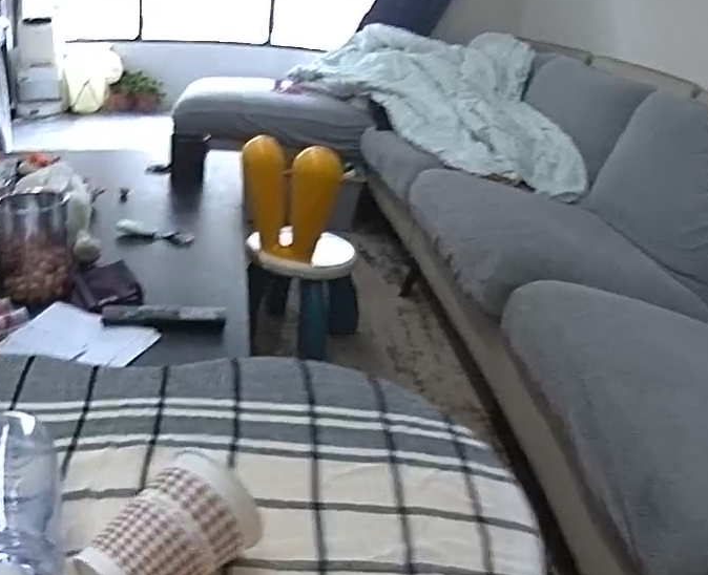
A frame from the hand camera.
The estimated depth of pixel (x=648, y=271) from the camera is 1.46 metres.
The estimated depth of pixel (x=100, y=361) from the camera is 0.69 metres.
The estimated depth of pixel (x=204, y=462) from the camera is 0.35 metres.
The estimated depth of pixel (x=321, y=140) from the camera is 2.48 metres.
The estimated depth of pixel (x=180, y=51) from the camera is 4.45 metres.
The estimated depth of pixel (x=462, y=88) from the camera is 2.42 metres.
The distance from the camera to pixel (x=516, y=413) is 1.18 metres.
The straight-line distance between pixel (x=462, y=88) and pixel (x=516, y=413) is 1.59 metres.
